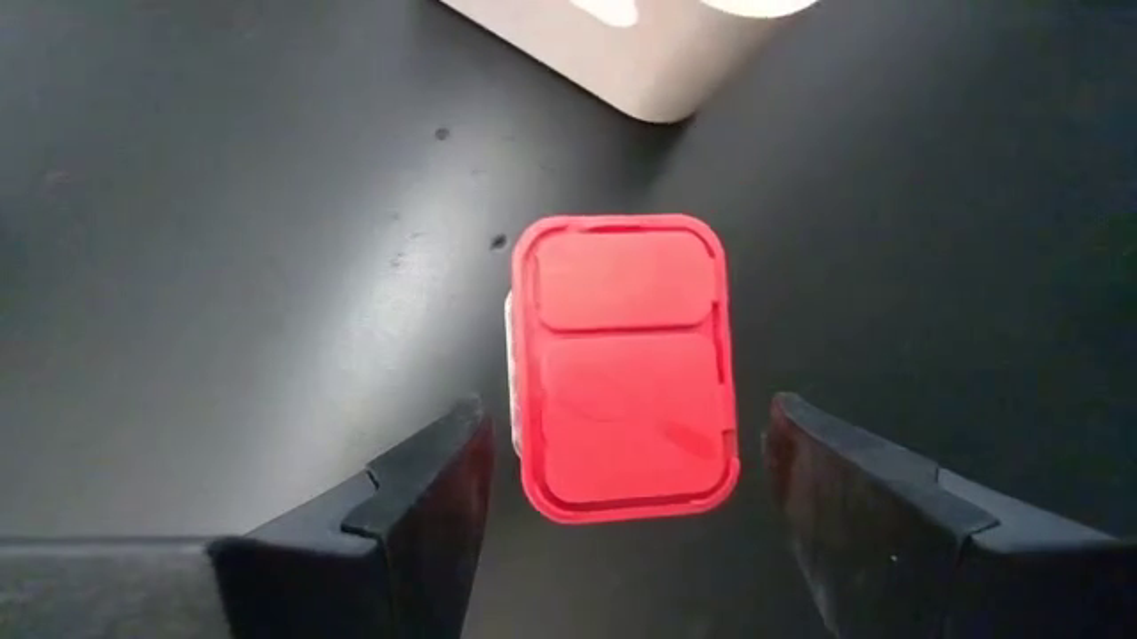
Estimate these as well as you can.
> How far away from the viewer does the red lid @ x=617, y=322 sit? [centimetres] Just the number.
12.3
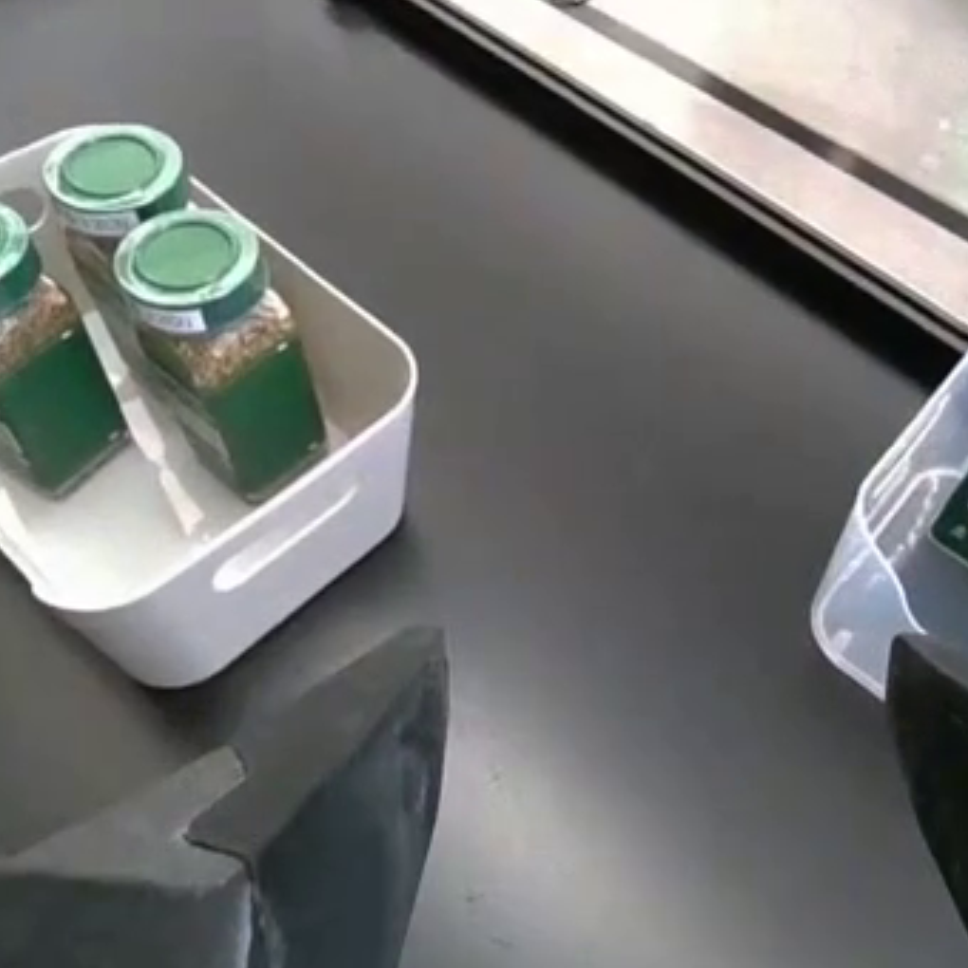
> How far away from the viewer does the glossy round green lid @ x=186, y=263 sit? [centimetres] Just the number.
29.1
